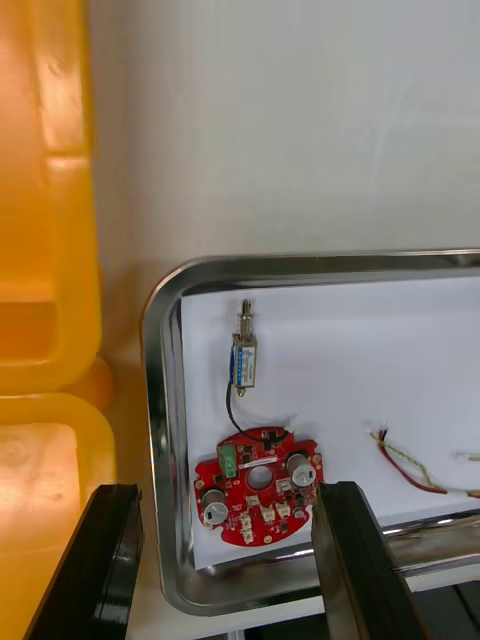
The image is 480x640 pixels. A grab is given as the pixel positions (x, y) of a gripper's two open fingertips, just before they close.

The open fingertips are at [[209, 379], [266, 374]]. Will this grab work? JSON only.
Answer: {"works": true}

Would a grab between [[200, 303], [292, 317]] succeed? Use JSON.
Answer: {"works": false, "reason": "slips"}

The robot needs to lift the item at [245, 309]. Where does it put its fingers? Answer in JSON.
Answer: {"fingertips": [[211, 352], [268, 353]]}

